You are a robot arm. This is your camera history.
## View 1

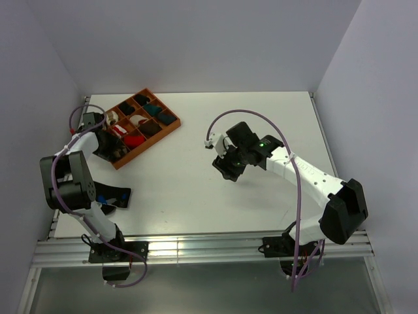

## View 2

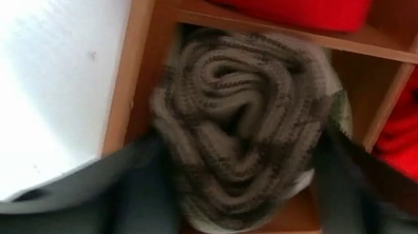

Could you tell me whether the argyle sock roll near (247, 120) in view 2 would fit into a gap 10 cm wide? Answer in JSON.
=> {"answer": true}
